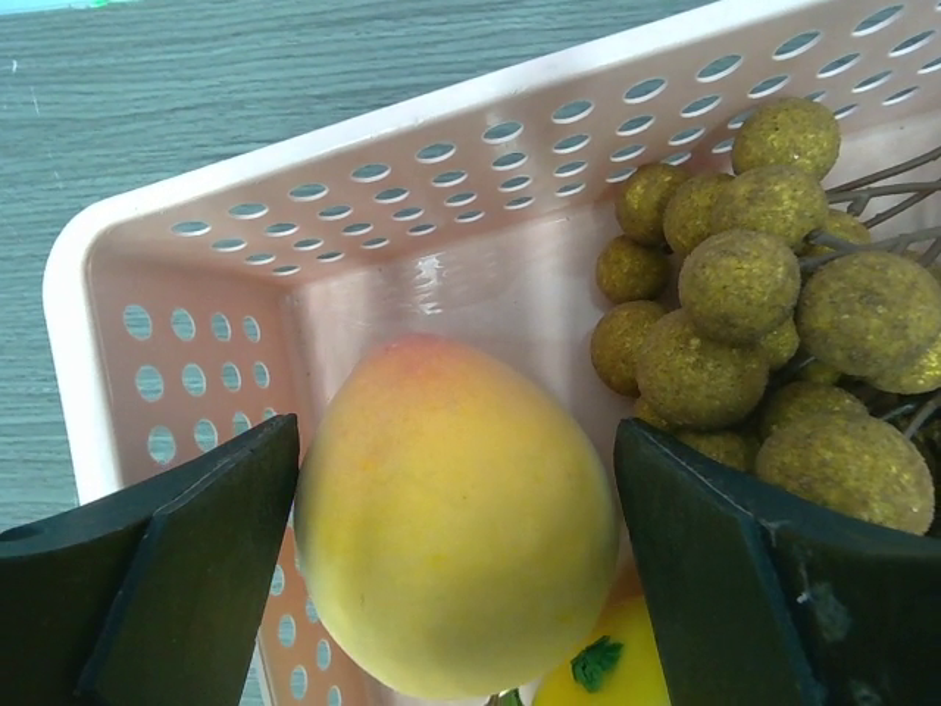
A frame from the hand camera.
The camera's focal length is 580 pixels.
Give the distance from the end effector fingertips to the basket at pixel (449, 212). Answer: Roughly 5.8 centimetres.
Tell me the distance from the viewpoint to the yellow fruit at pixel (459, 522). Answer: Its depth is about 10.9 centimetres.
